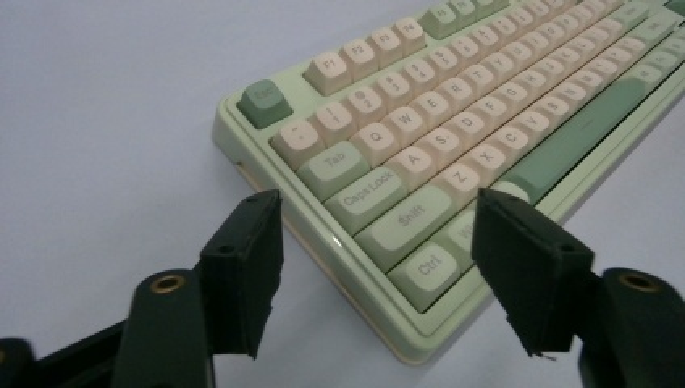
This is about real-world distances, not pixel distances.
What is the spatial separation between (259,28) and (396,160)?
0.554 ft

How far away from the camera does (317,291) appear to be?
147 millimetres

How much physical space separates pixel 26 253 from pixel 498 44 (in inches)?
10.24

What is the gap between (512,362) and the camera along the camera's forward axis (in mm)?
135

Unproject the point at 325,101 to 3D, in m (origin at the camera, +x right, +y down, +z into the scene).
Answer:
(-0.009, -0.046, 0.172)

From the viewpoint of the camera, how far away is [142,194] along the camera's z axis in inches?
6.64

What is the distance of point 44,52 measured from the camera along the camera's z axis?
22.4 cm

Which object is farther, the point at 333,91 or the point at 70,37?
the point at 70,37

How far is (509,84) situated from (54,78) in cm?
26.6

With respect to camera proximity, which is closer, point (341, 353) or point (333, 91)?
point (341, 353)

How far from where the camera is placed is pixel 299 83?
177 mm

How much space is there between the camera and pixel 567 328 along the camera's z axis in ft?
0.23

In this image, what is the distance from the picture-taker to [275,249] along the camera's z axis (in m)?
0.09

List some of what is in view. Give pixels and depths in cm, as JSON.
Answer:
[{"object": "Ctrl key", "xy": [425, 269], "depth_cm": 12.6}]

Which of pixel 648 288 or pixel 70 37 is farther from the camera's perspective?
pixel 70 37

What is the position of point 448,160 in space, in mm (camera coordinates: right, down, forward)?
(47, -15, 157)

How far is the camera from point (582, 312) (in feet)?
0.22

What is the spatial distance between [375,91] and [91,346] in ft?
0.49
